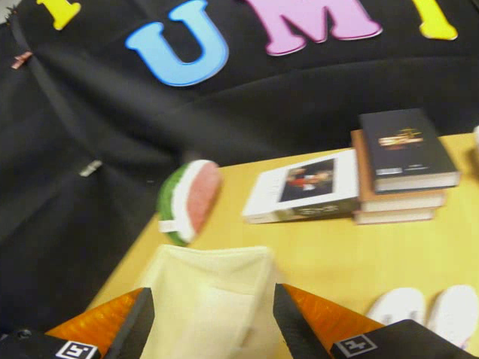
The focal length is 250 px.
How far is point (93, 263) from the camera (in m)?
0.896
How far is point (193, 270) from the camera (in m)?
0.374
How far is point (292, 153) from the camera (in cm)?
78.3
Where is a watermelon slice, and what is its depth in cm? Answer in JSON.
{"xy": [191, 187], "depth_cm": 61.1}
